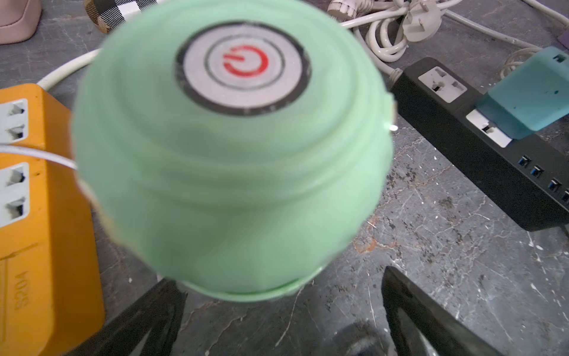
**Question:** Where should a highlight box go to cover the black power strip at (504, 176), right or left? Return JSON.
**Answer:** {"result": "right"}

**Question:** From the camera's view, to sweep the teal adapter at (516, 109) away from the gripper, do you sweep to the left? Return JSON.
**Answer:** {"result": "no"}

